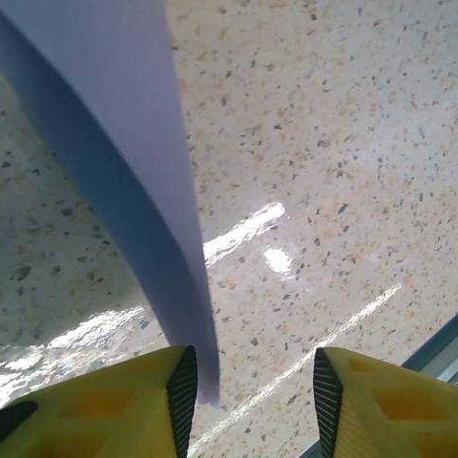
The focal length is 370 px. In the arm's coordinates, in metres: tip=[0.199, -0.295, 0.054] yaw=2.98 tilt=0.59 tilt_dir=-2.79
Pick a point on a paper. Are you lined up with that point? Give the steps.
Paper: at (90, 71)
Going straight down, the gripper lands at: (193, 305)
Gap right in the image ≈ -0.028 m
Gap up in the image ≈ 0.074 m
Image right, in the arm's axes = (cos(yaw), sin(yaw)) = (cos(2.98), sin(2.98)) = (-0.987, 0.161)
Image up, in the arm's axes = (-sin(yaw), cos(yaw)) = (-0.161, -0.987)
Move = gap right * image right + gap up * image up = -0.028 * (-0.987, 0.161) + 0.074 * (-0.161, -0.987) = (0.016, -0.078) m
New position = tip + move = (0.199, -0.295) + (0.016, -0.078) = (0.215, -0.373) m
Distance to move = sqrt(0.016^2 + (-0.078)^2) = 0.080 m
Lined up (within 0.02 m)? 0.080 >= 0.02, so no
